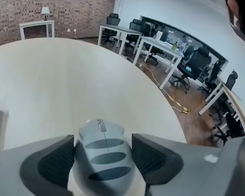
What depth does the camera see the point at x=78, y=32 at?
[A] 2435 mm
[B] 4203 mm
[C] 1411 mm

[A]

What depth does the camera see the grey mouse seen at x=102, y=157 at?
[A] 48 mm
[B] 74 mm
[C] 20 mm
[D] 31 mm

[B]

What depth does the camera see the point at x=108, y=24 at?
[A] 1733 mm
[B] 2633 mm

[B]

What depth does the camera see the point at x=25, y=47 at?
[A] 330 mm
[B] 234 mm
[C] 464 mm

[B]

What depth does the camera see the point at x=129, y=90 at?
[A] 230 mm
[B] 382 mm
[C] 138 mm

[A]

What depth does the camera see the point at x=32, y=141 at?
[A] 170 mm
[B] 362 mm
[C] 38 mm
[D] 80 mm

[D]

